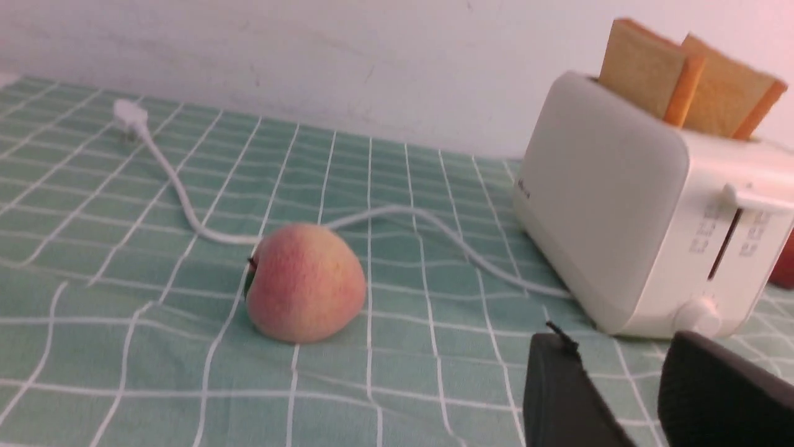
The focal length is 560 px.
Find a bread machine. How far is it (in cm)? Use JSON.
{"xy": [626, 205], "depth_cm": 42.1}
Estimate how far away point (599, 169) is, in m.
0.457
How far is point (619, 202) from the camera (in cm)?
42.9
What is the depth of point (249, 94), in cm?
72.3
